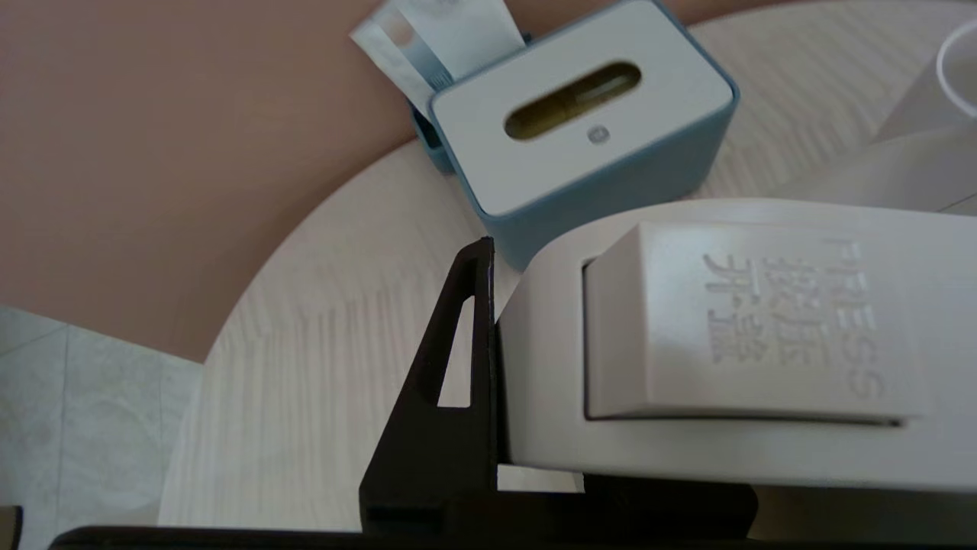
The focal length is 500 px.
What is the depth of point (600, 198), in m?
0.328
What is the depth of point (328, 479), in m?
0.347
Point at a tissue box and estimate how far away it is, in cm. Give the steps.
Position in the image: (582, 128)
Endpoints: (464, 188), (717, 66)
Span in pixels = sqrt((717 - 464)**2 + (188 - 66)**2) = 281 px
True span ~ 17.5 cm
Depth = focal length * true span / span in pixels = 500 * 17.5 / 281 = 31.1 cm
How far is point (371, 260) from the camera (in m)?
0.413
